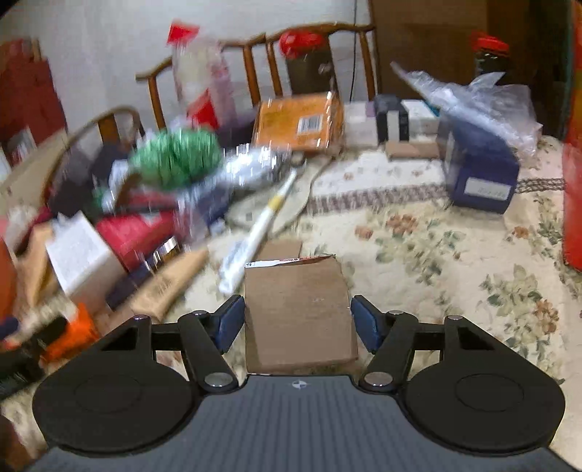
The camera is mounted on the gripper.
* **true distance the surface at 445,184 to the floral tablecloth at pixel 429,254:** 10.9 cm
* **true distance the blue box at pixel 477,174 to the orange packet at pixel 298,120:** 22.2 cm
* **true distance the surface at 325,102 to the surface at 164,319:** 29.6 cm
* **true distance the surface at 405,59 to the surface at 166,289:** 119.7 cm
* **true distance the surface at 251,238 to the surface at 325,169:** 14.5 cm
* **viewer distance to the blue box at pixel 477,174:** 19.6 cm
